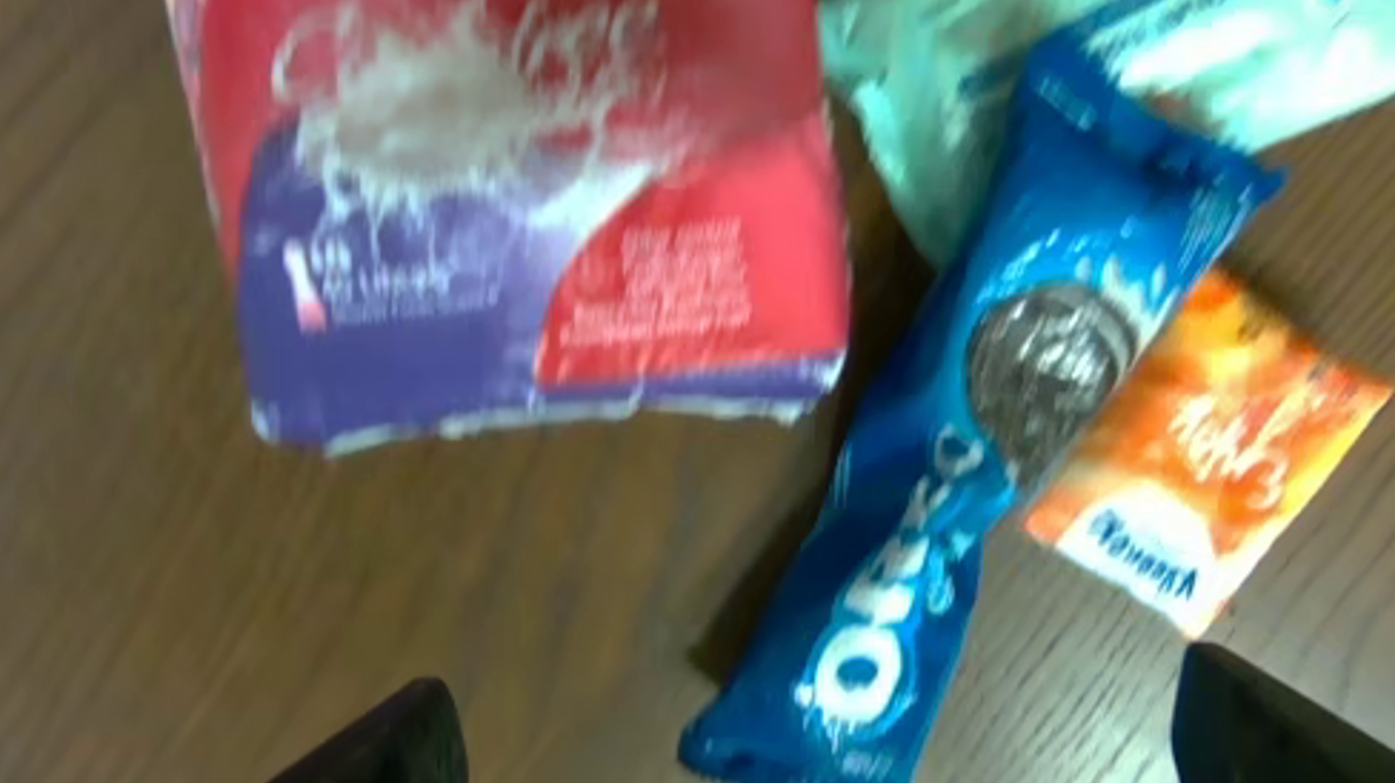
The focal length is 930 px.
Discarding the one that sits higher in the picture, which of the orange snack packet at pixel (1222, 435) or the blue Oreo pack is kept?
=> the orange snack packet
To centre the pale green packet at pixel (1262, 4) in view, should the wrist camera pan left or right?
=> right
